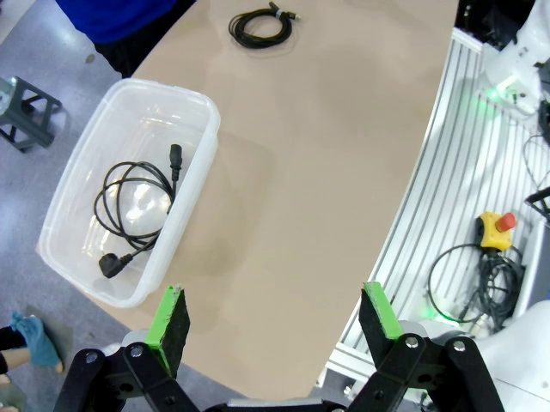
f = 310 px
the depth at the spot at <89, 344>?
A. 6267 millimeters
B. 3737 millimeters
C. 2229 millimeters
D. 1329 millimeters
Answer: D
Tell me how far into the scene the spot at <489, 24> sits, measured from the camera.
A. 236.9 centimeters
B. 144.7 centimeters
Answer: B
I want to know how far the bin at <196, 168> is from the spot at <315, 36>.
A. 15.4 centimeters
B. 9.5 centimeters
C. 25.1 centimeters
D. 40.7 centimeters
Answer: D
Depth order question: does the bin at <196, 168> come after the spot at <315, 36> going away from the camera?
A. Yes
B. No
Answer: B
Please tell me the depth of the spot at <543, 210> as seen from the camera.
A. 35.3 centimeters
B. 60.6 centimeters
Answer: B
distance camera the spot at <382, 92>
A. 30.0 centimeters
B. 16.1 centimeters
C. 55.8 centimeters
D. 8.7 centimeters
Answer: C
